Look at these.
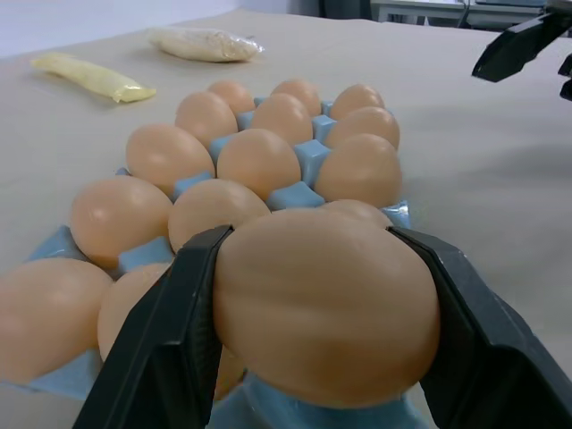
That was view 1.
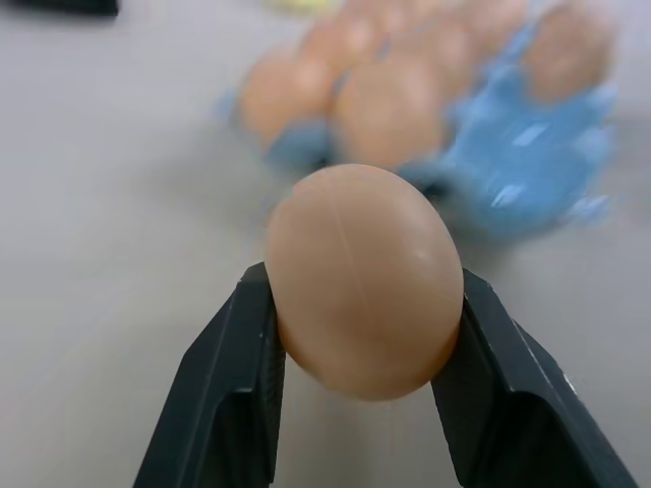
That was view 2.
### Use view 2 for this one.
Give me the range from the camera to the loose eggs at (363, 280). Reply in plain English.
Relative to the camera, the loose eggs at (363, 280) sit at a depth of 6.8 cm.

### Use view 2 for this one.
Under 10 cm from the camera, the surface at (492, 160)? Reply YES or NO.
NO

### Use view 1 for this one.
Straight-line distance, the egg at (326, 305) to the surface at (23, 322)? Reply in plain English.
The surface at (23, 322) lies at a distance from the egg at (326, 305) of about 9.6 cm.

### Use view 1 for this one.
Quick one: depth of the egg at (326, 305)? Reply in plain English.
As far as I can tell, the egg at (326, 305) is 6.5 cm from the camera.

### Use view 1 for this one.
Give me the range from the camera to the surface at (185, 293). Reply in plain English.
The depth of the surface at (185, 293) is 6.5 cm.

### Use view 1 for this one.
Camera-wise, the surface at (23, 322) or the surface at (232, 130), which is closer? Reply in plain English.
Between the surface at (23, 322) and the surface at (232, 130), the one closer to the camera is the surface at (23, 322).

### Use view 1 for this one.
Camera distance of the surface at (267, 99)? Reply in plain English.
In camera coordinates, the surface at (267, 99) has a depth of 23.5 cm.

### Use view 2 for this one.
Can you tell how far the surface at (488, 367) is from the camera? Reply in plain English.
The z-distance from the camera to the surface at (488, 367) is 6.1 cm.

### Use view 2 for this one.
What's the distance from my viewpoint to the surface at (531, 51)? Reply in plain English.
Seen from the camera, the surface at (531, 51) lies at a depth of 19.5 cm.

